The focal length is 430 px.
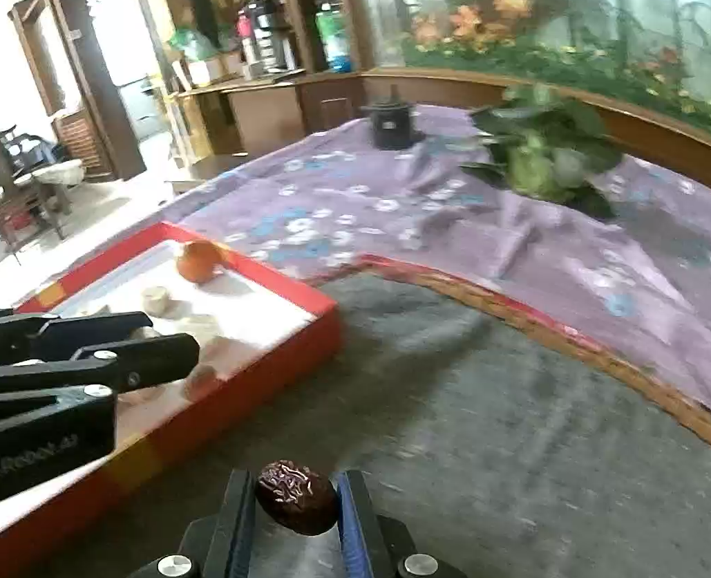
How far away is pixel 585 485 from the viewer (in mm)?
165

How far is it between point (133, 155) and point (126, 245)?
3720 mm

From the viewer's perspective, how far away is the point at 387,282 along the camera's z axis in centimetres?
29.3

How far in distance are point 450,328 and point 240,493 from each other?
182mm

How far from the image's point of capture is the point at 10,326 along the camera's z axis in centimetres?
12.4

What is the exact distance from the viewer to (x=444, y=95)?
1313mm

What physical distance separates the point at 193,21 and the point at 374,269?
7.190 ft

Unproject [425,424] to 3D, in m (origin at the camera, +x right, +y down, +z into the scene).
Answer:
(0.036, 0.066, 0.203)

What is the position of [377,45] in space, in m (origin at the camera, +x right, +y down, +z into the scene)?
(0.116, -0.919, 1.411)

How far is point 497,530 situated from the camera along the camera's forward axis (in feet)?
0.507

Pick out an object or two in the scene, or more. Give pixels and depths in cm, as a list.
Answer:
- grey felt mat [526,439]: 19.0 cm

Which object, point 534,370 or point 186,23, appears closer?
point 534,370

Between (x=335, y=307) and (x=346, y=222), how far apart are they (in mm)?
176

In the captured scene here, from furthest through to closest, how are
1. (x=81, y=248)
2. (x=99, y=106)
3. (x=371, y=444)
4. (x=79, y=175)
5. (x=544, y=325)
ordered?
1. (x=99, y=106)
2. (x=79, y=175)
3. (x=81, y=248)
4. (x=544, y=325)
5. (x=371, y=444)

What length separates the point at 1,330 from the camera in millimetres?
120

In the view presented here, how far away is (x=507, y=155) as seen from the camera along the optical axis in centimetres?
40.9

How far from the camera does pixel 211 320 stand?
253 millimetres

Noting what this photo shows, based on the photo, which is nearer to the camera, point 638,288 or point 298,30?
point 638,288
